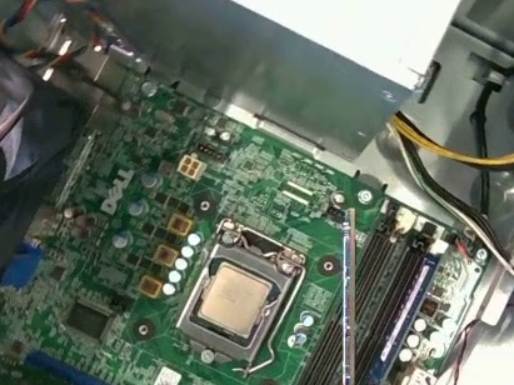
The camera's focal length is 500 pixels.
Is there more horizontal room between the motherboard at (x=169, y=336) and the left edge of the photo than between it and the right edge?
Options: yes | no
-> no
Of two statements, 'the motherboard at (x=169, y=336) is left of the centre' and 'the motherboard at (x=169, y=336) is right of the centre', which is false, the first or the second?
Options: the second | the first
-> the second
